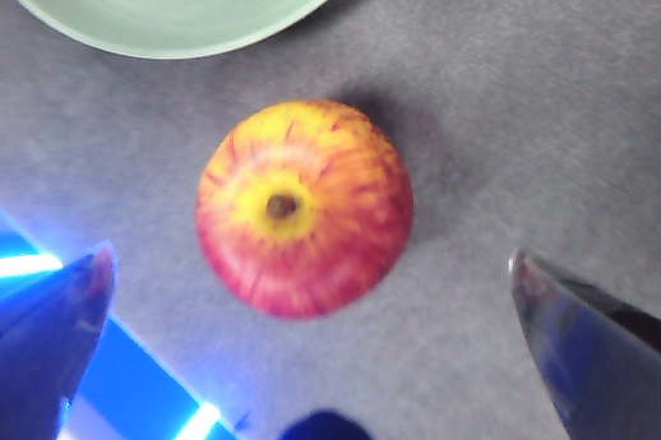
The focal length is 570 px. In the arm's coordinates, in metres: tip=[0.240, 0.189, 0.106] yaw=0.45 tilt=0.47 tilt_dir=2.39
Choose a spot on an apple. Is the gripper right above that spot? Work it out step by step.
Apple: pixel (304, 205)
Going straight down, the gripper lands at: (335, 251)
Error right in the image ≈ -0.010 m
Error up in the image ≈ 0.014 m
Image right, in the arm's axes = (cos(yaw), sin(yaw)) = (cos(0.45), sin(0.45)) = (0.900, 0.435)
Image up, in the arm's axes = (-sin(yaw), cos(yaw)) = (-0.435, 0.900)
Move = error right × image right + error up × image up = -0.010 × (0.900, 0.435) + 0.014 × (-0.435, 0.900) = (-0.015, 0.008) m
Target = tip + move = (0.240, 0.189) + (-0.015, 0.008) = (0.225, 0.197) m
Distance to move = √((-0.015)² + 0.008²) = 0.017 m
Lined up (within 0.02 m)? 0.017 < 0.02, so yes
